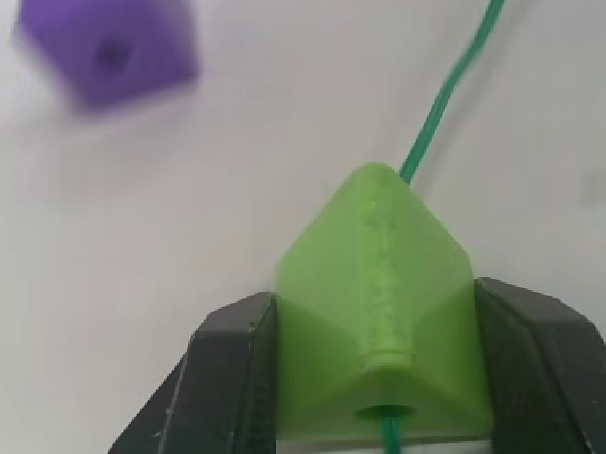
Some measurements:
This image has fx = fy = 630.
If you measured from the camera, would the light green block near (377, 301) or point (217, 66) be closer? The light green block near (377, 301).
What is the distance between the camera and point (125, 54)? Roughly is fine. Approx. 14 cm.
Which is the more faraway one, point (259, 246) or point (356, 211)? Point (259, 246).
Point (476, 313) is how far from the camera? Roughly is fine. Approx. 9 cm.
